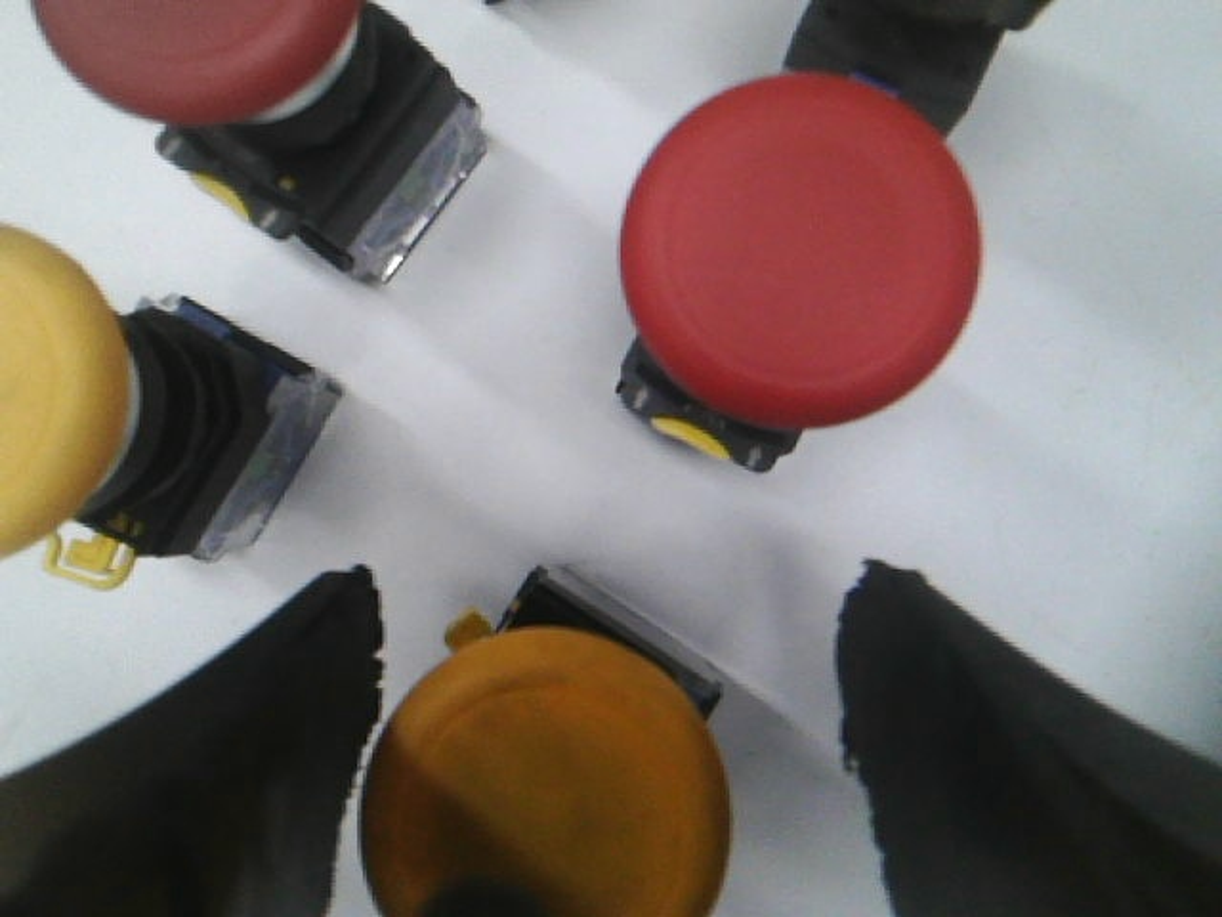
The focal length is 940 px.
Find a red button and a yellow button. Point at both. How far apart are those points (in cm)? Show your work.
Red button: pixel (799, 243), depth ≈ 9.9 cm
Yellow button: pixel (545, 765), depth ≈ 9.4 cm
Gap across the image ≈ 5.9 cm
Depth gap = 9.9 − 9.4 = 0.5 cm
Distance = √(gap across the image² + depth gap²) = √(5.9² + 0.5²) = 5.9 cm
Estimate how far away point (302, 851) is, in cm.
8.8
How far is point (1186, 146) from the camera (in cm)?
17.5
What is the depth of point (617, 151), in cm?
17.7
